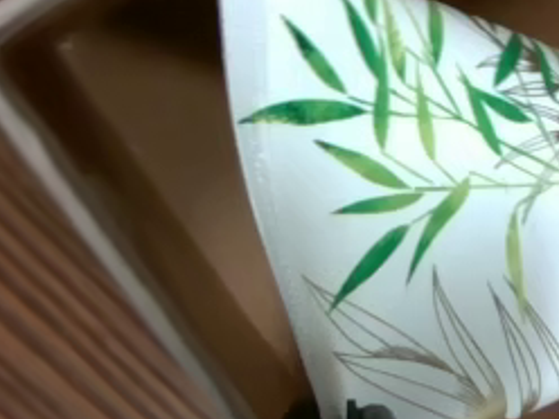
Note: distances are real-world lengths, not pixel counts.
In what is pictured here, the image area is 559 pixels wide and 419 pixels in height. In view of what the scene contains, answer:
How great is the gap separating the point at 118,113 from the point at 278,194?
0.10 meters

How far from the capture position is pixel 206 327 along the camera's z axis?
8.18 inches

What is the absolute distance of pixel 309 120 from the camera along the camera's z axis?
98mm

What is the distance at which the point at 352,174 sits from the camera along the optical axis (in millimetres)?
101

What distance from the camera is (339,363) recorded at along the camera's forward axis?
103 mm

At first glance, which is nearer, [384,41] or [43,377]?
[384,41]

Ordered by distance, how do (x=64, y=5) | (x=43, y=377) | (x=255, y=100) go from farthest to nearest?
(x=43, y=377) > (x=64, y=5) > (x=255, y=100)

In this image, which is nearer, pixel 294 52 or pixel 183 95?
pixel 294 52

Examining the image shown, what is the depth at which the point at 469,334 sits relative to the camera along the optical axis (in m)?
0.11

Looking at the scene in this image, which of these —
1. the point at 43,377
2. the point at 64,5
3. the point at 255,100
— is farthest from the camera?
the point at 43,377

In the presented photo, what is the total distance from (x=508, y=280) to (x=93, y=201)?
0.383 ft

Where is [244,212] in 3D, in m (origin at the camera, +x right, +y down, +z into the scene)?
(-0.009, 0.001, 0.202)

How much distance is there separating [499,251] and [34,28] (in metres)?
0.13

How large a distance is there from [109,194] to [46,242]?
0.02m

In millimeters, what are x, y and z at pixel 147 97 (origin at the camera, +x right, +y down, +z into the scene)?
(-33, -29, 190)

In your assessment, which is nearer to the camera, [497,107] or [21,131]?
[497,107]

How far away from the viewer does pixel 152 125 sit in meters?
0.19

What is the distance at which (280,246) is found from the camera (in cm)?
10.0

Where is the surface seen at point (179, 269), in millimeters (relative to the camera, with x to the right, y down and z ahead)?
(-26, 16, 202)

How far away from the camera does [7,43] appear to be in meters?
0.18

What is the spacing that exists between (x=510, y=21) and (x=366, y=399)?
5.55 inches

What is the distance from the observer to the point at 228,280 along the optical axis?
8.09 inches

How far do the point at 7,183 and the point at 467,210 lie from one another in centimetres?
12.6
